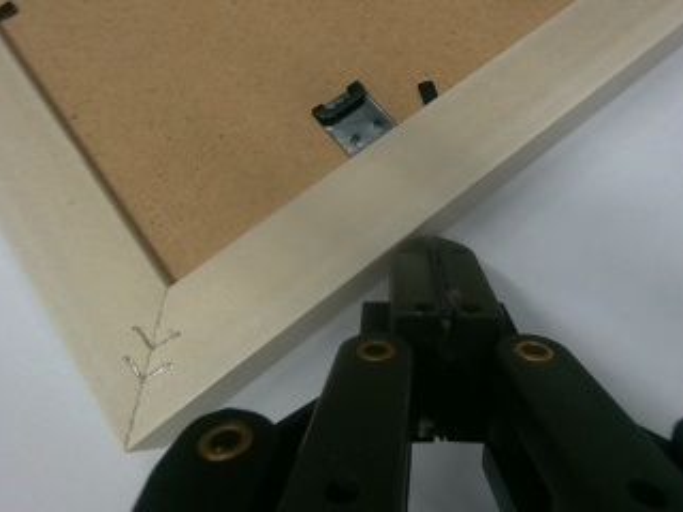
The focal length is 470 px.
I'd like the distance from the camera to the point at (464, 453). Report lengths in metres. 0.111 metres
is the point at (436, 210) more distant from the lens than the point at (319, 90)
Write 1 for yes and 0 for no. 0
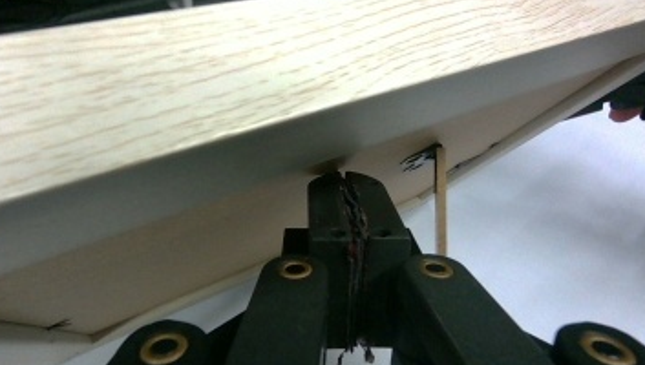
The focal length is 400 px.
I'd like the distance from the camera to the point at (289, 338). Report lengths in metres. 0.056 metres
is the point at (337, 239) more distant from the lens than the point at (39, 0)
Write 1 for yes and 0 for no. 0
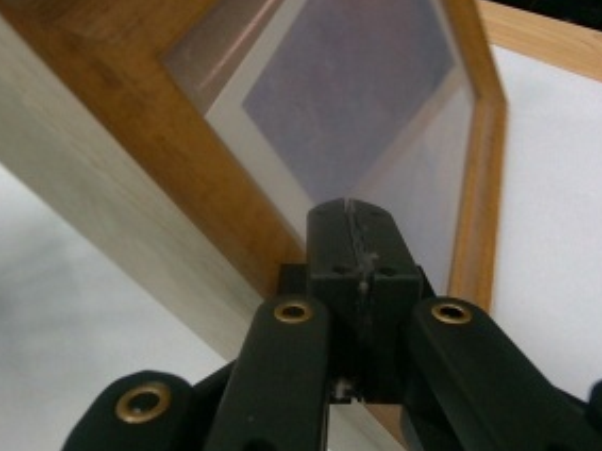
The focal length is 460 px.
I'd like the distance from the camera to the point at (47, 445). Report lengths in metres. 0.209 metres
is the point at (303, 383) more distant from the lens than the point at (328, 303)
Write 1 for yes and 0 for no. 0
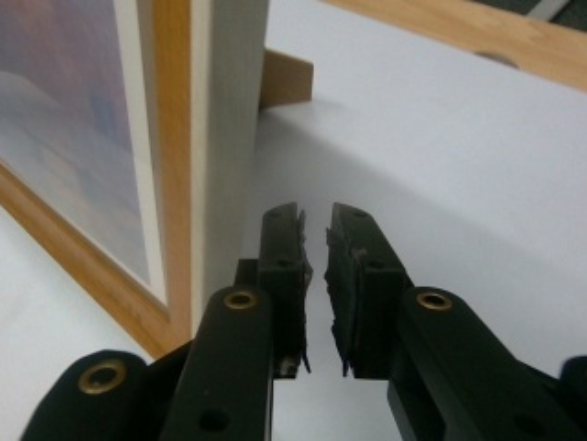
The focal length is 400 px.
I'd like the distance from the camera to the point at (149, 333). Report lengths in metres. 0.181 metres
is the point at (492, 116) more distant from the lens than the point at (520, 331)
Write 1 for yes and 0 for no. 1
